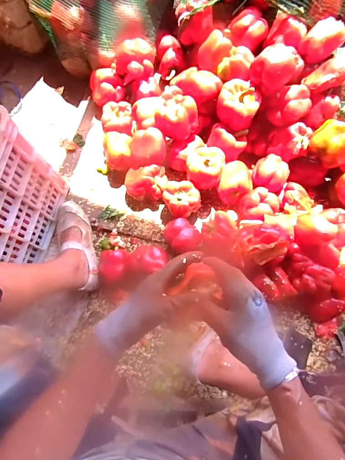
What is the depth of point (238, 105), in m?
0.69
